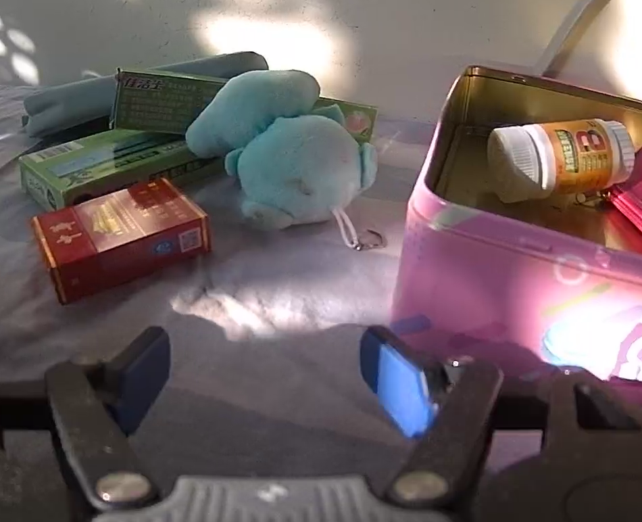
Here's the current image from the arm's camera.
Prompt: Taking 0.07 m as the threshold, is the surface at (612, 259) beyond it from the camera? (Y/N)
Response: Y

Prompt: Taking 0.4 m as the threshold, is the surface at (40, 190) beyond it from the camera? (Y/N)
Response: N

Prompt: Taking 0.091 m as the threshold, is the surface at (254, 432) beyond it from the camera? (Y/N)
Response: Y

